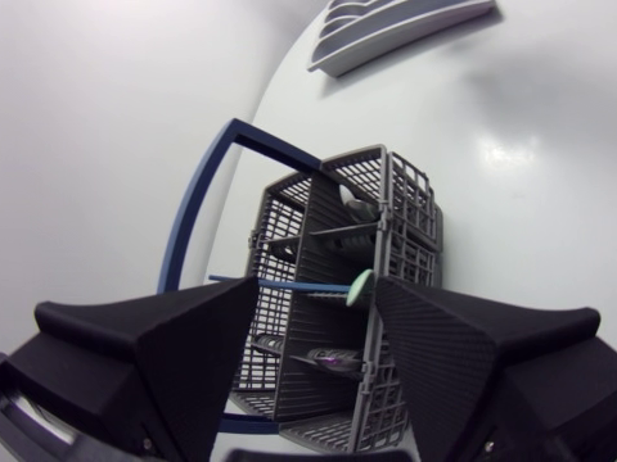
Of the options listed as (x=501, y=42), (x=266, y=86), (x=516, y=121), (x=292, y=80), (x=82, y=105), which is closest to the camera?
(x=516, y=121)

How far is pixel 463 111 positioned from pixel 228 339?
0.34 meters

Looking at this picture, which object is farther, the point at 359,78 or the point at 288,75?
the point at 288,75

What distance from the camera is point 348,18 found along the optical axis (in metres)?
0.48

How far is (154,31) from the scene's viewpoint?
21.22 inches

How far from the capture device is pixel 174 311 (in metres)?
0.06

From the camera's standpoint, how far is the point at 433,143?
0.30 m

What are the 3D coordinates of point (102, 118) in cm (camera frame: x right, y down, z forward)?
(-44.5, -22.9, 47.4)

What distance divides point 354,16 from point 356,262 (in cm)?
52.0

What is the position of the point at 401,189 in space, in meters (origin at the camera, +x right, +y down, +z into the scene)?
(0.068, -0.030, 0.203)

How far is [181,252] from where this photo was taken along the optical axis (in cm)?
15.7

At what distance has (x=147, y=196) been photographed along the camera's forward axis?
55.4 cm

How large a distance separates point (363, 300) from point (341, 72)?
1.534ft

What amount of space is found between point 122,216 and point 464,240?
1.951ft

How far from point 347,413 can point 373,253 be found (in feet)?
0.50

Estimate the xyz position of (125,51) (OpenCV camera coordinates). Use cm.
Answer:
(-44.3, -41.3, 49.3)

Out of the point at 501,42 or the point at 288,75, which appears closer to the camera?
the point at 501,42

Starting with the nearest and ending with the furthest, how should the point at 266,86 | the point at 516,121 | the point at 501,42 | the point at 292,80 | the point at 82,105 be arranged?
the point at 516,121 < the point at 501,42 < the point at 82,105 < the point at 292,80 < the point at 266,86

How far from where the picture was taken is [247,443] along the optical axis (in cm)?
35.6

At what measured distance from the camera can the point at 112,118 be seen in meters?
0.49

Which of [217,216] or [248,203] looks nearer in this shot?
[248,203]

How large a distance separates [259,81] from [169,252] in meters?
0.77

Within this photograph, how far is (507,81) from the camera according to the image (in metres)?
0.25
